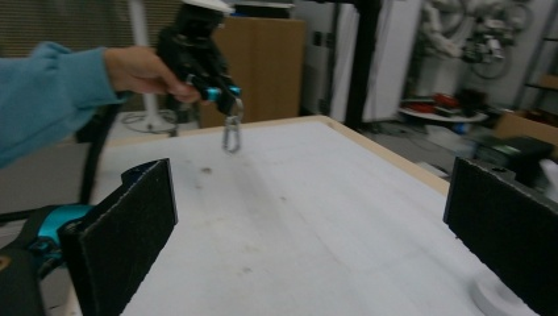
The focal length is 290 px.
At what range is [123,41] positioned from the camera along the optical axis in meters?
1.969

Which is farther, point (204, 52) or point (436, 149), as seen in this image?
point (436, 149)

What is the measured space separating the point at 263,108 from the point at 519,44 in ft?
7.845

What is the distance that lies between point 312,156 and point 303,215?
0.192m

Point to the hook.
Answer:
(232, 134)

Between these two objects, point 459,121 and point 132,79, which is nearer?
point 132,79

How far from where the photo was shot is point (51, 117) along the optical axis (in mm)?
333

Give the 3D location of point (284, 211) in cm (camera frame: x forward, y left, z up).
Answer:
(40.5, -1.0, -7.5)

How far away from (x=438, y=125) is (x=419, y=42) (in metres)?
0.782

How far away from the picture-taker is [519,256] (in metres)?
0.069

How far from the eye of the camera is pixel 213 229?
0.365 metres

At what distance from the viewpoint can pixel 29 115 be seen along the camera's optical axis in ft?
1.058

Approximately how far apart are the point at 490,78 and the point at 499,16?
0.560 meters

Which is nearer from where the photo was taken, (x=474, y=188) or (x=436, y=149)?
(x=474, y=188)

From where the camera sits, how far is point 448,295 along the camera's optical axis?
28.7 centimetres

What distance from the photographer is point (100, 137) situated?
466mm

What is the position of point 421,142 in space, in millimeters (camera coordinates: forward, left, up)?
(2354, -1189, 130)

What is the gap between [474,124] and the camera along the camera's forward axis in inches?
103.93
